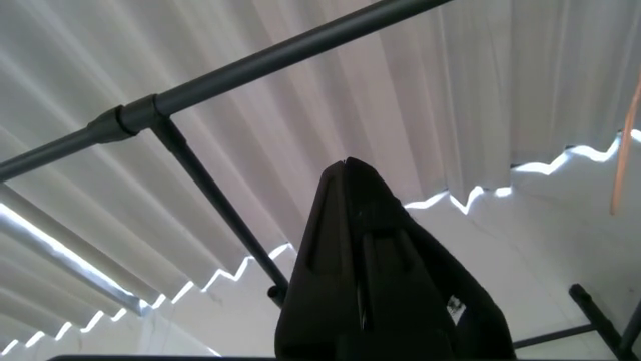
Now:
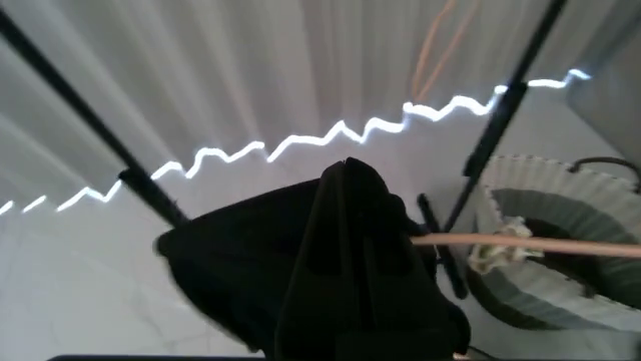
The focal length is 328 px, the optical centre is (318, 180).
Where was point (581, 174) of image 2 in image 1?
out of view
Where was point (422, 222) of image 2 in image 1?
[584, 321]
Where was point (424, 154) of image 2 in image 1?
[563, 234]
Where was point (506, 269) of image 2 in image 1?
out of view
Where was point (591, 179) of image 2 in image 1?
out of view
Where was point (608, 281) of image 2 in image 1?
out of view
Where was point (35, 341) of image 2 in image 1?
out of view
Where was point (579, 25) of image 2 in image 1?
out of view
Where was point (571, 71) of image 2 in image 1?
out of view
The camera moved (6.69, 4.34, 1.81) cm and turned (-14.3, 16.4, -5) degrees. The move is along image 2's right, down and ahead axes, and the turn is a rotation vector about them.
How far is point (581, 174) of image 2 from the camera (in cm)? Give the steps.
Same point in image 1: out of view, so can't triangulate
Depth ~ 80.0 cm
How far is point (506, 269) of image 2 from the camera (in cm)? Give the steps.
Same point in image 1: out of view, so can't triangulate
Depth ~ 78.5 cm
